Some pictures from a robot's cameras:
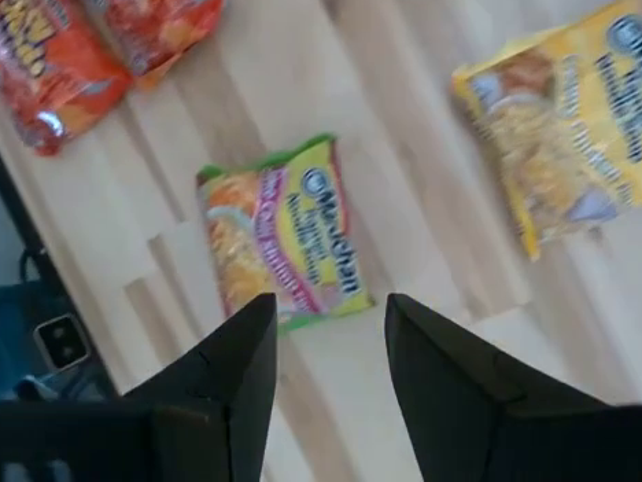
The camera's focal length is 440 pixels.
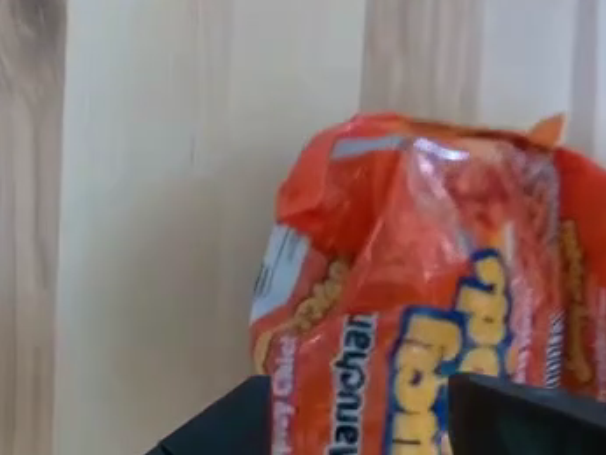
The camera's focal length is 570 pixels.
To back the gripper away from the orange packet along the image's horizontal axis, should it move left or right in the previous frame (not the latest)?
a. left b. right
b. right
